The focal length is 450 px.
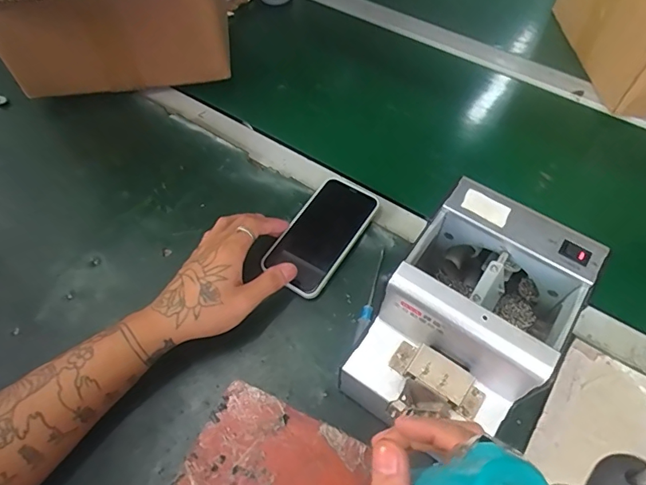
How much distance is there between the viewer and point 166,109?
2.023 feet

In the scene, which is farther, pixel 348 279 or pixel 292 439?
pixel 348 279

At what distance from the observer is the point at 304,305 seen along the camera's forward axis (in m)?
0.475

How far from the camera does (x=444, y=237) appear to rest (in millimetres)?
390

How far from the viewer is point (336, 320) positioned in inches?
18.42

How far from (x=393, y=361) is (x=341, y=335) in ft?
0.342

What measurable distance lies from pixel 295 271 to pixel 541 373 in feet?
0.798

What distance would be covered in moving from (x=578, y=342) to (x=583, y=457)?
10.5 cm

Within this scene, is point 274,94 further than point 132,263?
Yes

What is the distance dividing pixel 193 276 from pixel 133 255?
4.77 inches

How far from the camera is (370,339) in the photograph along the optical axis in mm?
373

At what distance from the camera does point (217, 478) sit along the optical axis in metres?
0.358

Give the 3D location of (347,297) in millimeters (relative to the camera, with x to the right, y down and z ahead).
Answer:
(26, 58, 478)

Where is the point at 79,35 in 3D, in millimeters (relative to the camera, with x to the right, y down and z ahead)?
(-268, -228, 492)

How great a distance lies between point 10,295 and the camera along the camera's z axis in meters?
0.488

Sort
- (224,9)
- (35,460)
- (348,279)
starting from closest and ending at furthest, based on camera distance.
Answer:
1. (35,460)
2. (348,279)
3. (224,9)

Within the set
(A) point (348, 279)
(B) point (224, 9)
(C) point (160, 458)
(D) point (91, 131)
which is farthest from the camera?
(B) point (224, 9)

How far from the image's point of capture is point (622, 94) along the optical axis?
586 millimetres

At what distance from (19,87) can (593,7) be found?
2.651ft

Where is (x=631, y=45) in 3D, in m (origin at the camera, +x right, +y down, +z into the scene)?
(0.385, -0.246, 0.567)

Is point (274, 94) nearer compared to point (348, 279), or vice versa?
point (348, 279)

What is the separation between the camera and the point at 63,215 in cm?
55.7

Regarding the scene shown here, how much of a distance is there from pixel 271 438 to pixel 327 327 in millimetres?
126
